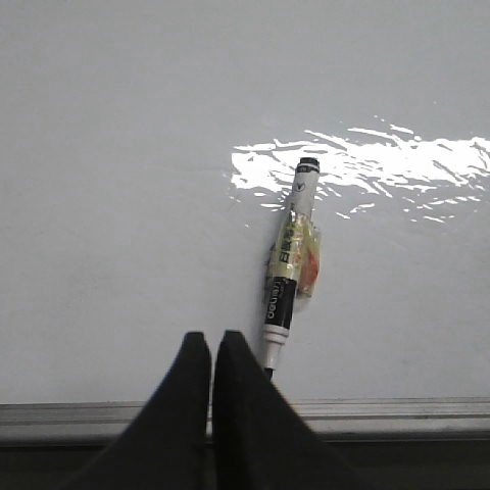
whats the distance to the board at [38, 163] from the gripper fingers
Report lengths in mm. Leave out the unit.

261

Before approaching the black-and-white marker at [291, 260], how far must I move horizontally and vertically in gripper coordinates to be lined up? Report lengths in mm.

48 to the right and 50 down

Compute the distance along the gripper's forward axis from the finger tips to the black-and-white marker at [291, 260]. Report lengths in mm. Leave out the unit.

167

